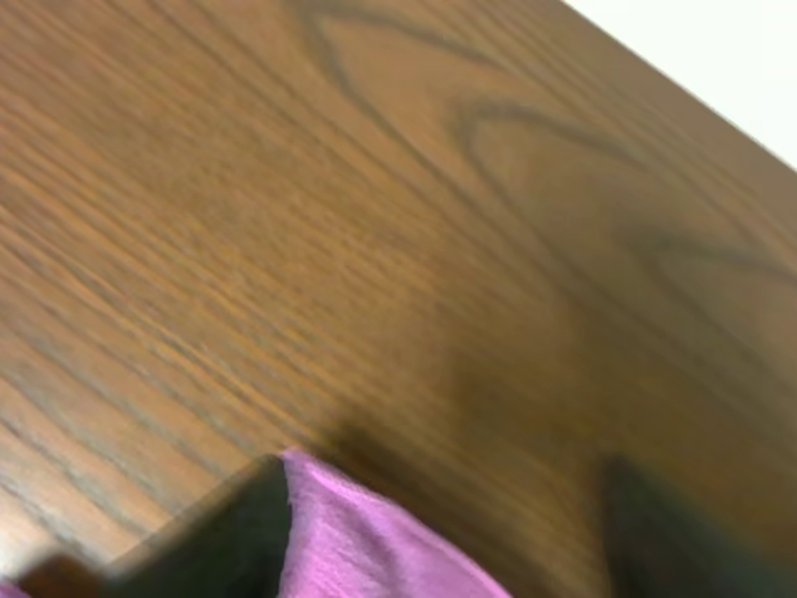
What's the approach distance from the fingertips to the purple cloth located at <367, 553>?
6.5 cm in the pointing direction.
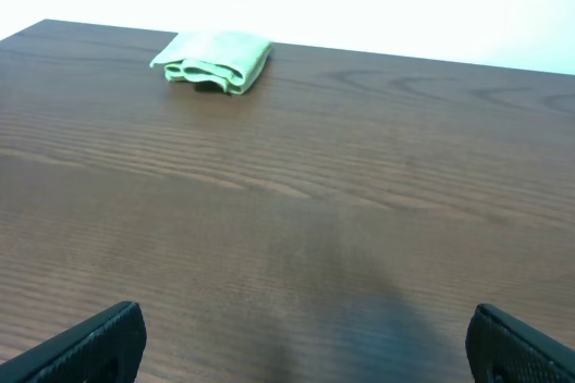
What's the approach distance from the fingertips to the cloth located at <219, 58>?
39.7 cm in the pointing direction.
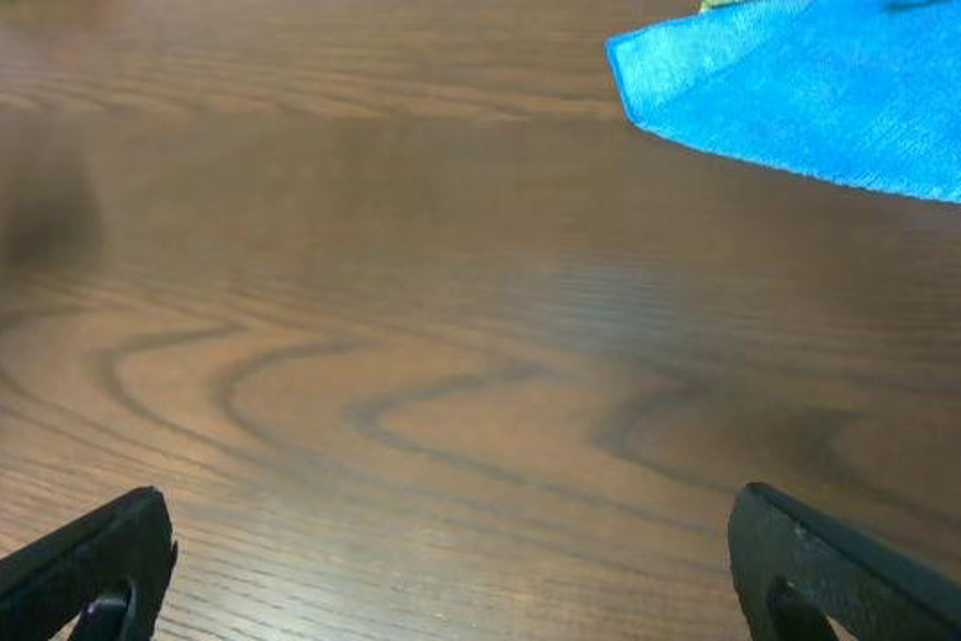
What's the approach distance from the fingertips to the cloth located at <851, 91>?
29.0 cm in the pointing direction.
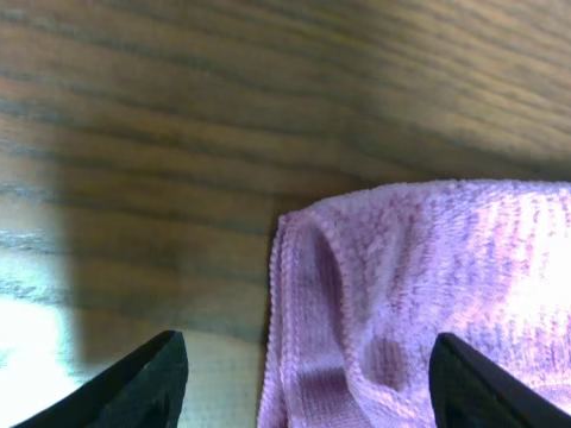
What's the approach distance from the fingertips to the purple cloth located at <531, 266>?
5.0 cm in the pointing direction.
